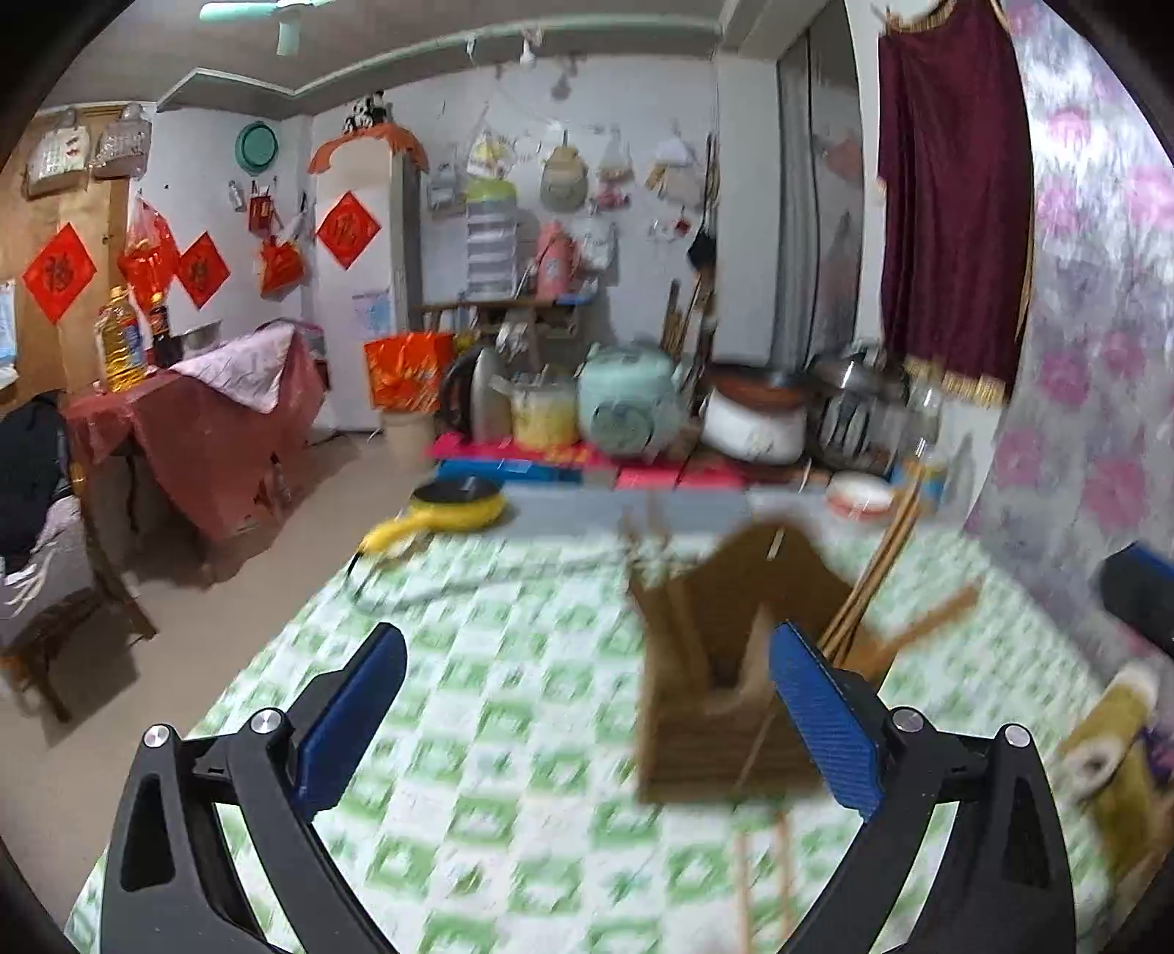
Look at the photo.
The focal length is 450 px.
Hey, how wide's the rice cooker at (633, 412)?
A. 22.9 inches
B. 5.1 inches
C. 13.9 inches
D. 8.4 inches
D

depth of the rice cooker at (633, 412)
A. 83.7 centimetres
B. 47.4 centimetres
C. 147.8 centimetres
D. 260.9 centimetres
A

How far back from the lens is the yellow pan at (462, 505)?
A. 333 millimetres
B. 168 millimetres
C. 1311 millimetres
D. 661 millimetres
D

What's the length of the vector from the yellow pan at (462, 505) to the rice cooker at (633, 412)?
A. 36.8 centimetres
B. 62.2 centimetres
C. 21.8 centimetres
A

